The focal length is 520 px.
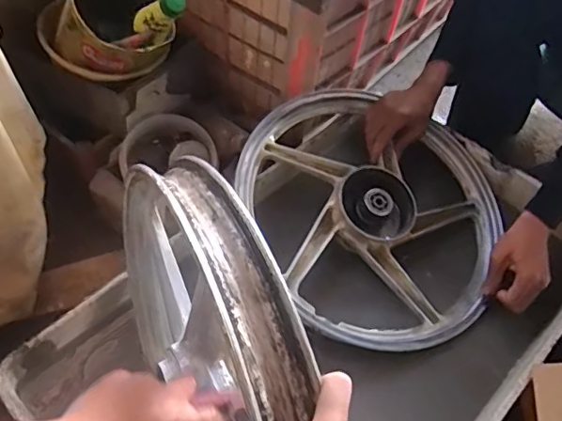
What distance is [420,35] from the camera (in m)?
1.243

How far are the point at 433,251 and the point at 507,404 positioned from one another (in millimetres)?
272

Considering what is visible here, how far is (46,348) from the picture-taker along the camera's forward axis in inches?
27.46

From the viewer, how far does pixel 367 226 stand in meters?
0.827

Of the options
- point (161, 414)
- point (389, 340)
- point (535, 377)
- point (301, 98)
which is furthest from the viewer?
point (301, 98)

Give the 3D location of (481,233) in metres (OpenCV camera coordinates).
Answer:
(0.334, 0.038, 0.874)

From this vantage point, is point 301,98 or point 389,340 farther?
point 301,98

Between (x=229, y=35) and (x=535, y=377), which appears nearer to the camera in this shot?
(x=535, y=377)

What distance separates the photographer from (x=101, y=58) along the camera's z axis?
0.770m

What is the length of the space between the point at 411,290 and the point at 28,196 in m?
0.561

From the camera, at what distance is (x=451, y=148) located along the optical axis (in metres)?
0.925

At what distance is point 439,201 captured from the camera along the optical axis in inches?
35.38

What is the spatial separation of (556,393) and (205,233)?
505 mm

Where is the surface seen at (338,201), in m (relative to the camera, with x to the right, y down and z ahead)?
(0.090, -0.014, 0.818)

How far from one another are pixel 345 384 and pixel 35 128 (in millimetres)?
616

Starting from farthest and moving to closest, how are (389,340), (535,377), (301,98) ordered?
(301,98), (389,340), (535,377)

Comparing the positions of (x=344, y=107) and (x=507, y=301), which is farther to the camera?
(x=344, y=107)

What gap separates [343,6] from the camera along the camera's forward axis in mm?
811

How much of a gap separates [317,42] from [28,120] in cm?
44.5

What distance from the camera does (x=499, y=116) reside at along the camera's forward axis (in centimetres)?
102.9

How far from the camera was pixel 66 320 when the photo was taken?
68.8 centimetres

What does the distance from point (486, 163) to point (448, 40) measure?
0.237 meters

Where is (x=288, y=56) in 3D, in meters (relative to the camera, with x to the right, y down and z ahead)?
(0.013, -0.248, 0.845)
